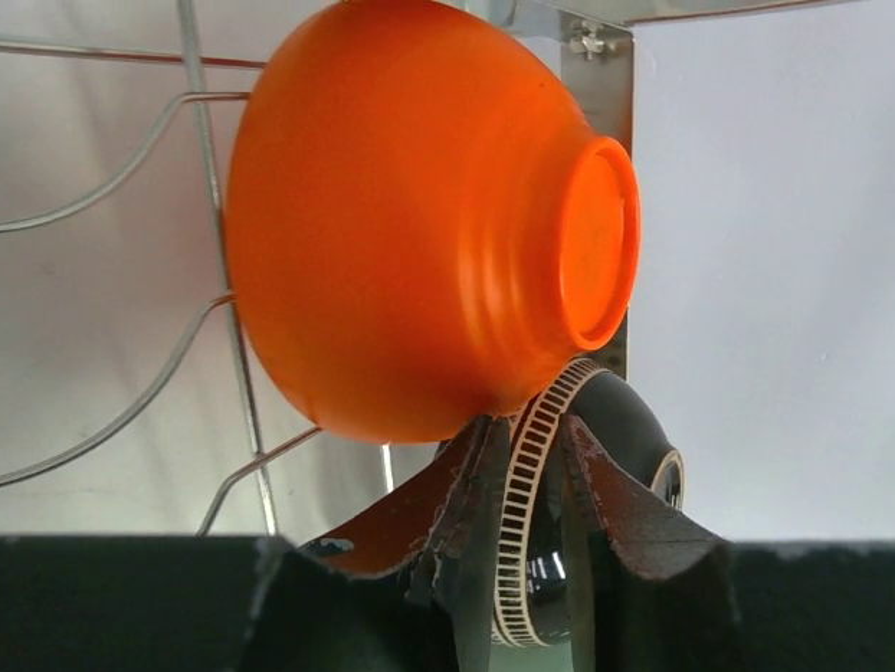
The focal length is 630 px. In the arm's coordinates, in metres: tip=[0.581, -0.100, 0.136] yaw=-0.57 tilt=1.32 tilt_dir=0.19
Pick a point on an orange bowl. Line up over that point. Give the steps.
Orange bowl: pixel (407, 232)
Going straight down, the gripper lands at: (195, 399)
Error right in the picture ≈ -0.028 m (as if seen from straight overhead; perspective puts the point's pixel right of the landing spot)
Error up in the picture ≈ 0.046 m
Picture right, in the arm's axes = (cos(yaw), sin(yaw)) = (cos(-0.57), sin(-0.57)) = (0.842, -0.540)
Picture up, in the arm's axes = (-sin(yaw), cos(yaw)) = (0.540, 0.842)
Move = error right × picture right + error up × picture up = -0.028 × (0.842, -0.540) + 0.046 × (0.540, 0.842) = (0.001, 0.054) m
Goal = tip + move = (0.581, -0.100) + (0.001, 0.054) = (0.582, -0.046) m
Length of the move = √(0.001² + 0.054²) = 0.054 m
Lined up to begin with (within 0.02 m)? 0.054 ≥ 0.02, so no
